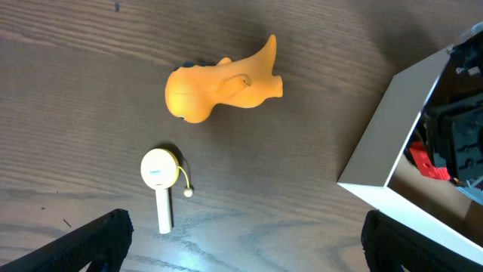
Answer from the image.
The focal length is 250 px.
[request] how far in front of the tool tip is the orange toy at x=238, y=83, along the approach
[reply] Depth-wise, along the approach, the orange toy at x=238, y=83 lies in front of the fingers by 7.4 in.
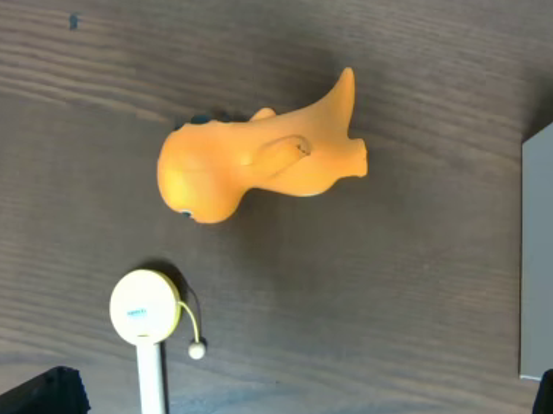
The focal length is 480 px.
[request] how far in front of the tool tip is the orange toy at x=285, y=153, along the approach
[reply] Depth-wise, along the approach, the orange toy at x=285, y=153 lies in front of the fingers by 8.2 in.
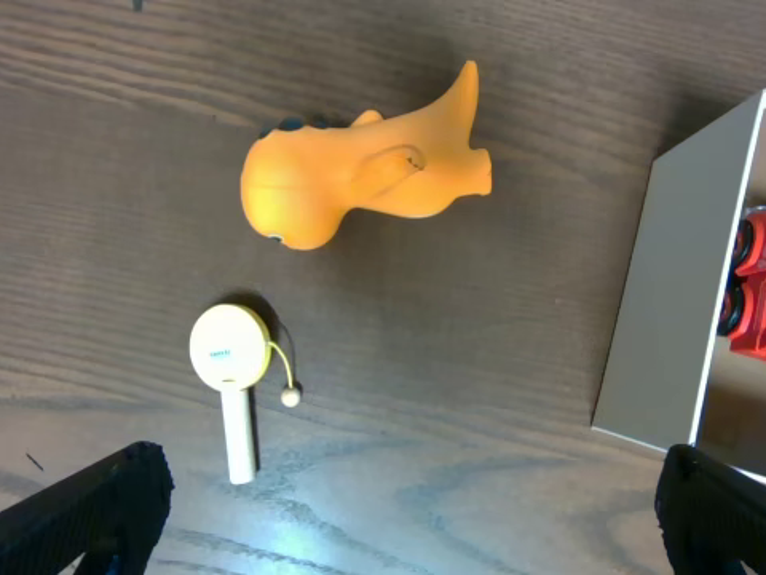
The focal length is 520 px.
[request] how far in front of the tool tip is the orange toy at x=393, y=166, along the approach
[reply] Depth-wise, along the approach, the orange toy at x=393, y=166 lies in front of the fingers by 7.4 in.
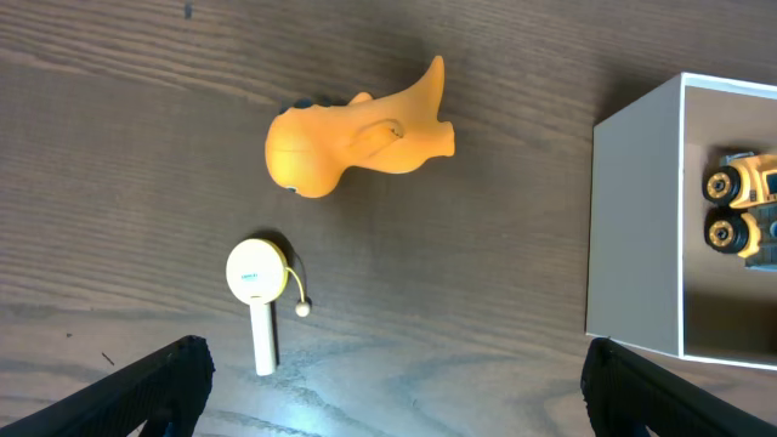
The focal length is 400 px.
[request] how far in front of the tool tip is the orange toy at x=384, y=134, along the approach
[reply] Depth-wise, along the approach, the orange toy at x=384, y=134 lies in front of the fingers by 7.4 in.
